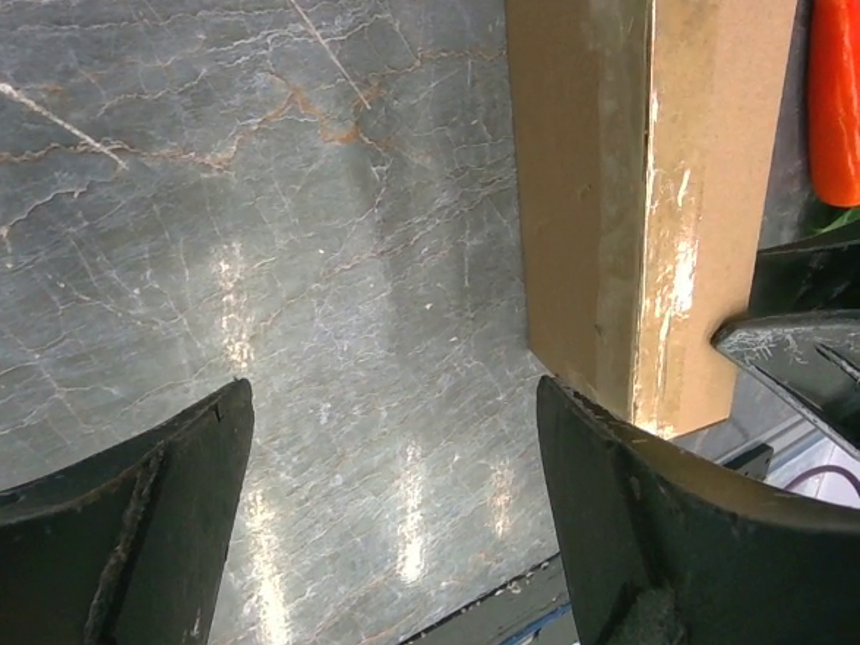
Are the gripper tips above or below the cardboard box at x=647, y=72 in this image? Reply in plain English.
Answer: In the image, the gripper tips are below the cardboard box at x=647, y=72.
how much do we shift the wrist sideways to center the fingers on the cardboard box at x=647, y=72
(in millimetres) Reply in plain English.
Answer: Roughly 78 millimeters to the right for the cardboard box.
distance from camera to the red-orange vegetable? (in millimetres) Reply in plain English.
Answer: Looks like 342 millimeters.
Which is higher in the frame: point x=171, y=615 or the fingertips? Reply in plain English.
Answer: In the frame, the fingertips appear higher than point x=171, y=615.
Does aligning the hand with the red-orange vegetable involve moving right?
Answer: yep
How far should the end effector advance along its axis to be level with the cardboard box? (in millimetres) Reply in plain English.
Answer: About 87 millimeters along the axis.
